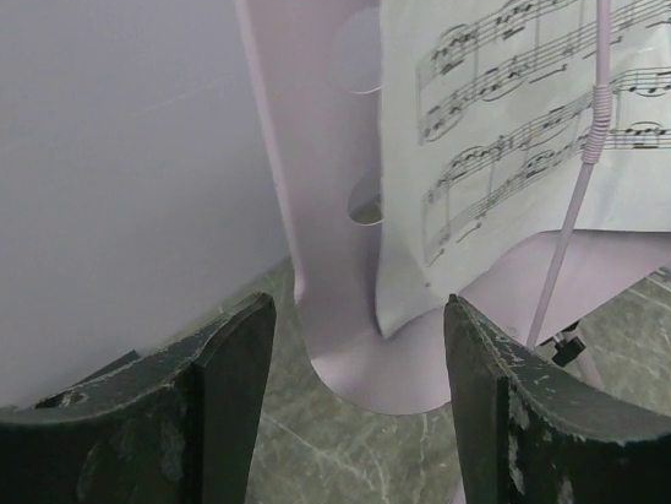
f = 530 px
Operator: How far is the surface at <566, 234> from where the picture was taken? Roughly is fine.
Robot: Looks like 0.18 metres.
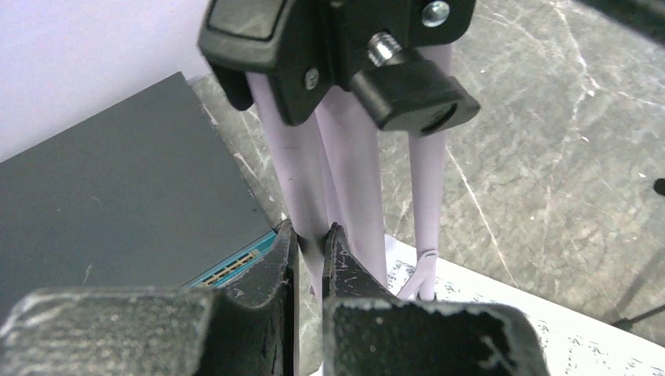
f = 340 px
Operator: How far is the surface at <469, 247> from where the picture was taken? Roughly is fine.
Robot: Looks like 0.36 metres.
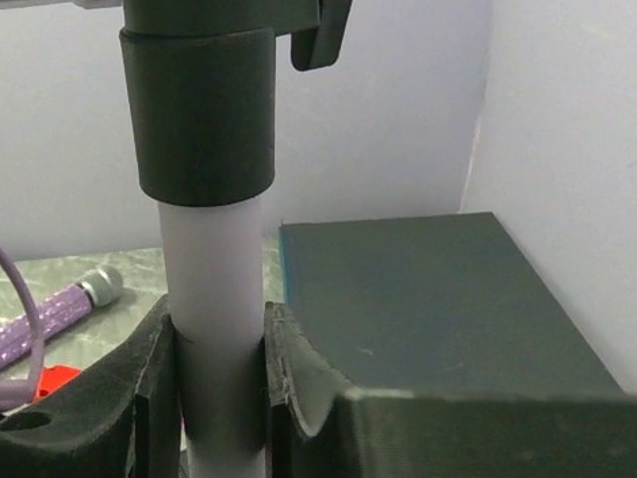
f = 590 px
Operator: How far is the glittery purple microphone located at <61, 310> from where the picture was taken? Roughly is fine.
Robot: Looks like 0.66 metres.
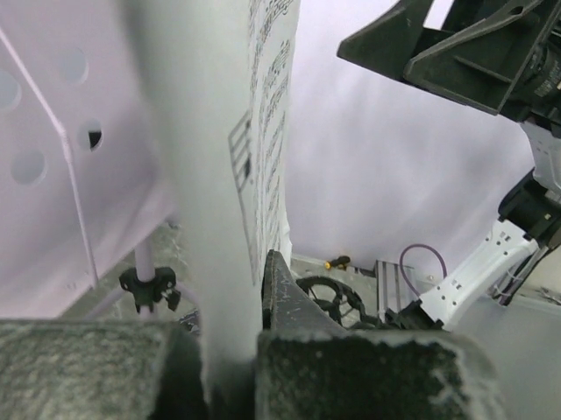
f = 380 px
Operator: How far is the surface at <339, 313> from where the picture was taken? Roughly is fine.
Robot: Looks like 0.40 metres.
